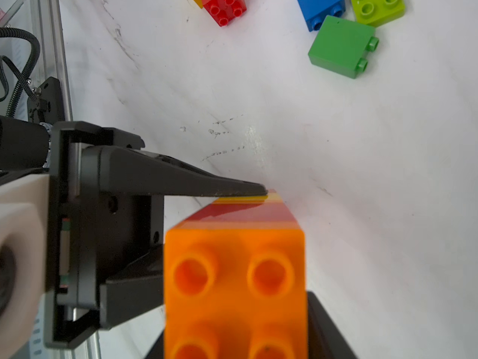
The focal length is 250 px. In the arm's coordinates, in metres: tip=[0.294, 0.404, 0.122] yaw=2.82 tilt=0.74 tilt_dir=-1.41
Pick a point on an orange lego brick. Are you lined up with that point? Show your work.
Orange lego brick: at (235, 281)
Going straight down, the gripper lands at: (252, 311)
Error right in the image ≈ 0.012 m, ignoring height (the point only appears left of the landing spot because of the viewpoint)
Error up in the image ≈ 0.019 m
Image right, in the arm's axes = (cos(yaw), sin(yaw)) = (cos(2.82), sin(2.82)) = (-0.949, 0.316)
Image up, in the arm's axes = (-sin(yaw), cos(yaw)) = (-0.316, -0.949)
Move = error right × image right + error up × image up = 0.012 × (-0.949, 0.316) + 0.019 × (-0.316, -0.949) = (-0.017, -0.014) m
Target = tip + move = (0.294, 0.404) + (-0.017, -0.014) = (0.277, 0.390) m
Length of the move = √((-0.017)² + (-0.014)²) = 0.022 m
Lined up (within 0.02 m)? 0.022 ≥ 0.02, so no
